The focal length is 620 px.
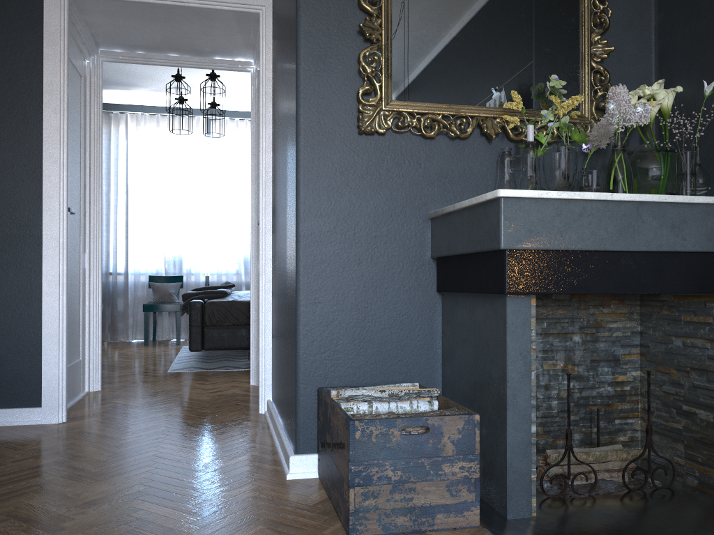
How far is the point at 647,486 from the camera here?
211 centimetres

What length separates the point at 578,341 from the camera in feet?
8.02

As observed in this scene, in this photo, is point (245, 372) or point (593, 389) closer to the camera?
point (593, 389)

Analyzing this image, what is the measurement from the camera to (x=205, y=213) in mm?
7739

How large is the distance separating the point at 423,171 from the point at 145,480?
1.52m

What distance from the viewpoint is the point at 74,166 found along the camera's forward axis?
367 centimetres

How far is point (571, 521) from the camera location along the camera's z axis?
1.81 m

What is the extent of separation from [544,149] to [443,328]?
2.50 feet

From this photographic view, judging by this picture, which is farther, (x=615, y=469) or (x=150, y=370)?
(x=150, y=370)

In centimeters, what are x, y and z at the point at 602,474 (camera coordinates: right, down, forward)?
(84, 68, 211)

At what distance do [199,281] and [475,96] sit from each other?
585cm

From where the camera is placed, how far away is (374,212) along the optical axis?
231cm

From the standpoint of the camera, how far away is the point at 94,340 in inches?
158

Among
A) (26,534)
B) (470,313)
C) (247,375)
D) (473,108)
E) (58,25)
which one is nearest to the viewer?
(26,534)

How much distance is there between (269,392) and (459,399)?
142 cm

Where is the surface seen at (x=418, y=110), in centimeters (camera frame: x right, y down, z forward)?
(23, -63, 232)

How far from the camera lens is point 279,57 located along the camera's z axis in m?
2.89

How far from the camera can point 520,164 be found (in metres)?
2.44

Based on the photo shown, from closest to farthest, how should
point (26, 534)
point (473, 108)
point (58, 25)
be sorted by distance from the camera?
point (26, 534)
point (473, 108)
point (58, 25)

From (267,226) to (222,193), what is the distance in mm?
4635

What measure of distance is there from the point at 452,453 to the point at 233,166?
6.60 metres

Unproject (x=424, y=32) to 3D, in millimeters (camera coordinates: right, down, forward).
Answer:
(255, -928, 2341)

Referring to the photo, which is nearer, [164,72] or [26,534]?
[26,534]
